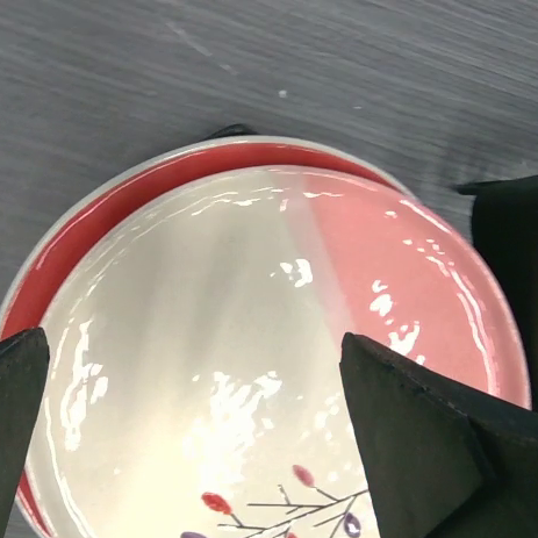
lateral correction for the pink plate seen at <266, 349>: Right.
